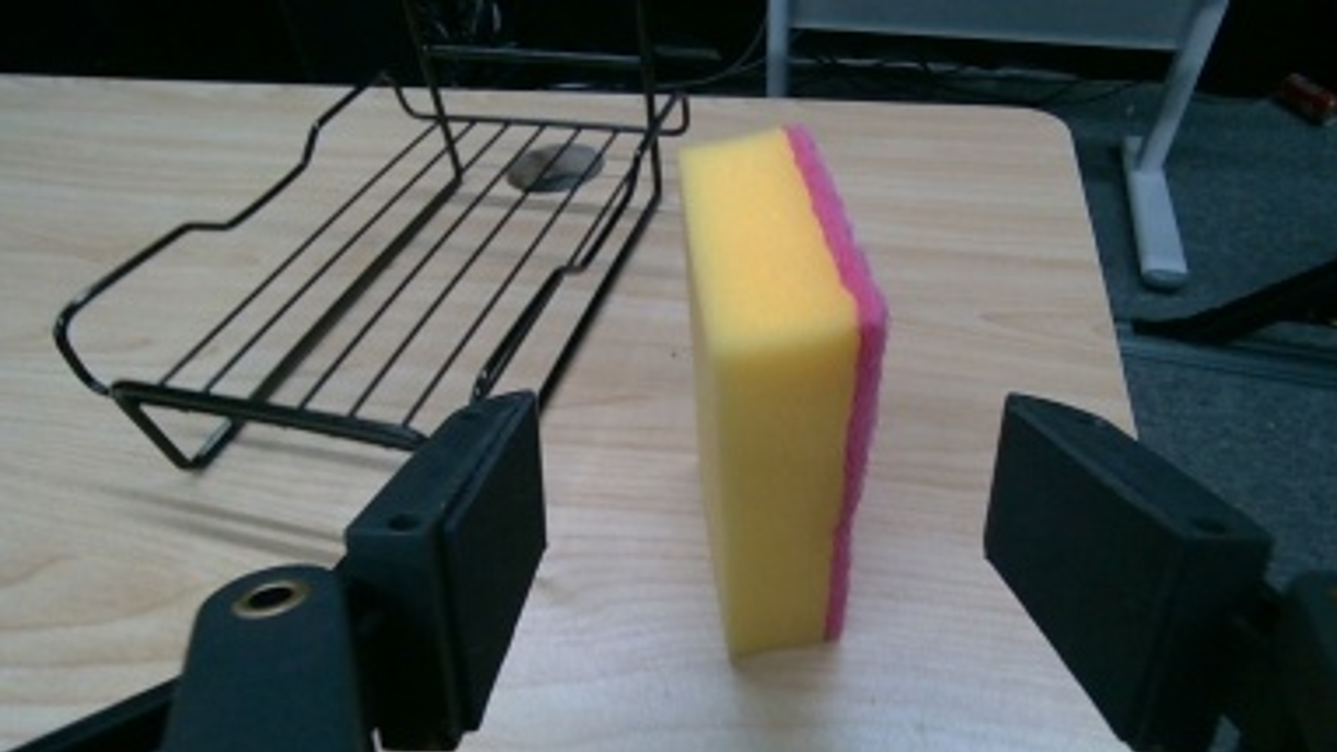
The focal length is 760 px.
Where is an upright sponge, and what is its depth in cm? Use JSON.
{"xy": [782, 376], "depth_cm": 12.5}
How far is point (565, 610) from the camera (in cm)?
21.3
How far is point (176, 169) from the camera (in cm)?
41.4
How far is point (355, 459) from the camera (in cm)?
25.7
